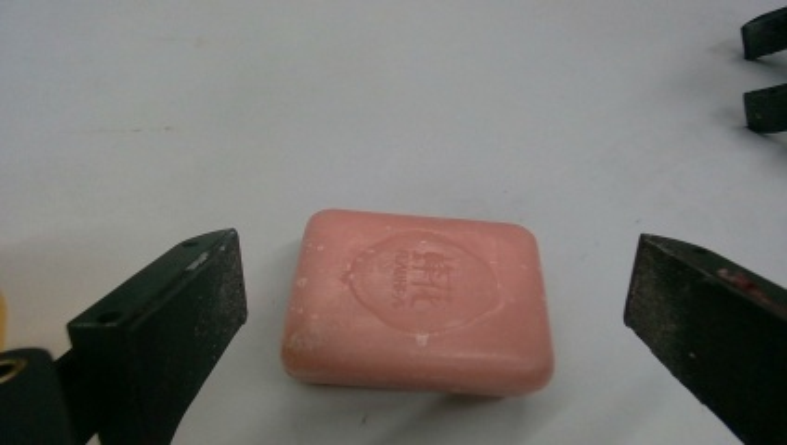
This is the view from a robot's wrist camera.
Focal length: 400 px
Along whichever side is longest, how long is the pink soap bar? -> 2.9 inches.
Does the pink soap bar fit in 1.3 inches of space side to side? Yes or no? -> No.
